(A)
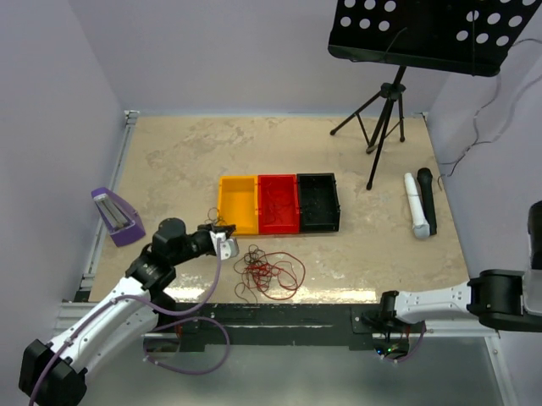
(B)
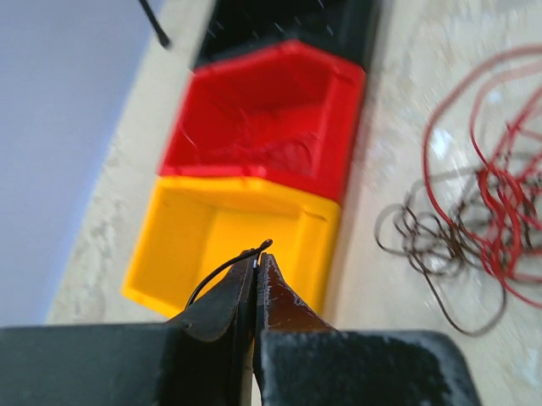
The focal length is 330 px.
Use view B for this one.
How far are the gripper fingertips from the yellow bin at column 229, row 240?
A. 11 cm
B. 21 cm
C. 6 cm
B.
